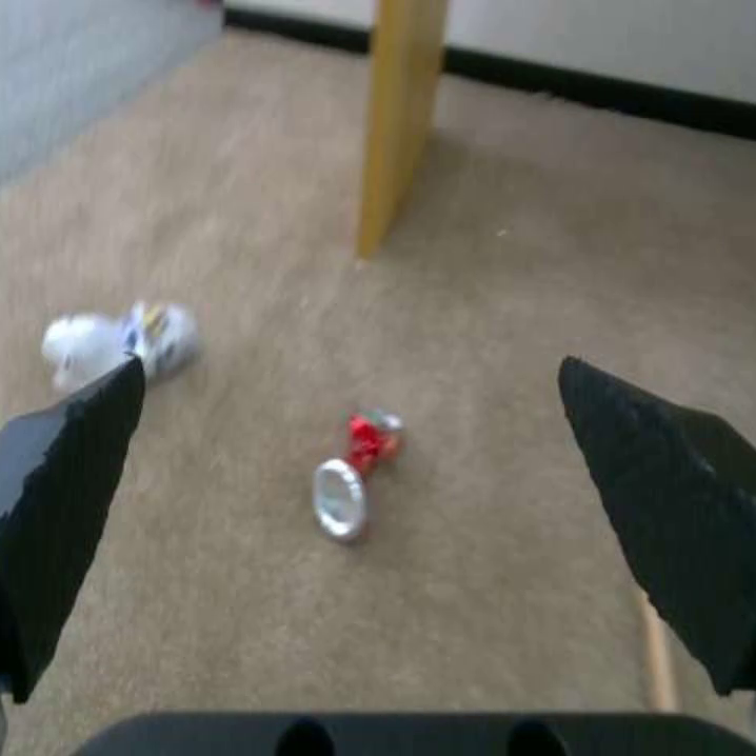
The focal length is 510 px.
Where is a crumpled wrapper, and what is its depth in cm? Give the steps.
Position in the image: (113, 338)
Endpoints: (43, 356), (198, 333)
Apparent size = sqrt((198 - 43)^2 + (356 - 333)^2) = 157 px
True size: about 15.3 cm
Distance = focal length * true size / apparent size = 510 * 15.3 / 157 = 49.7 cm
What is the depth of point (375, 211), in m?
0.659
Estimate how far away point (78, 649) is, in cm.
37.9
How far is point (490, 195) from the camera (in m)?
0.804
